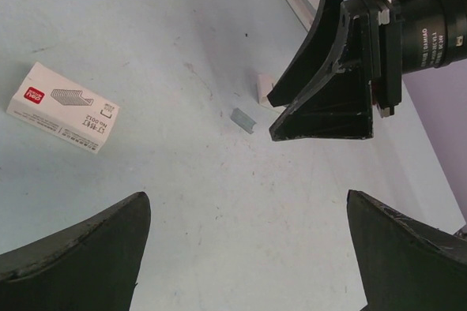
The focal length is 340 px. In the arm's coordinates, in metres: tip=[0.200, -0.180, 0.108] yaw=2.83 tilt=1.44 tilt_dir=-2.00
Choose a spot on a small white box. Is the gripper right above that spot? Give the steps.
Small white box: pixel (53, 103)
Where the gripper would land: (139, 249)
Gap right in the picture ≈ -0.074 m
Gap up in the picture ≈ 0.070 m
Picture right, in the arm's axes = (cos(yaw), sin(yaw)) = (cos(2.83), sin(2.83)) = (-0.952, 0.307)
Picture up, in the arm's axes = (-sin(yaw), cos(yaw)) = (-0.307, -0.952)
Move = gap right × picture right + gap up × picture up = -0.074 × (-0.952, 0.307) + 0.070 × (-0.307, -0.952) = (0.049, -0.089) m
New position = tip + move = (0.200, -0.180) + (0.049, -0.089) = (0.249, -0.269) m
Distance to move = √(0.049² + (-0.089)²) = 0.102 m
Lined up (within 0.02 m)? 0.102 ≥ 0.02, so no
